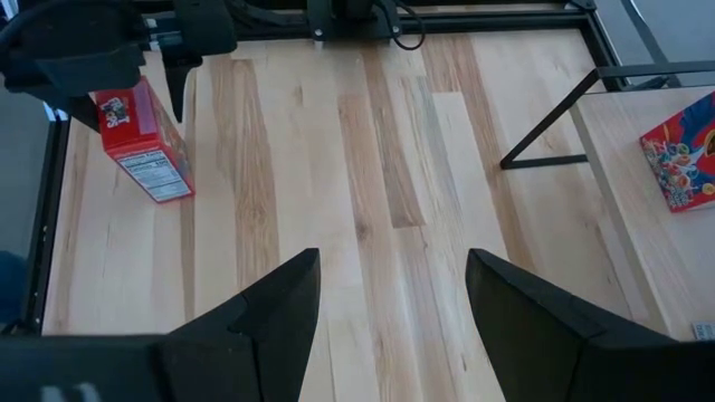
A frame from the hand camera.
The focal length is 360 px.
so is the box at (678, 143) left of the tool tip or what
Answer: no
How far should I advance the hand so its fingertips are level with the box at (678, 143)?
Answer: 192 millimeters
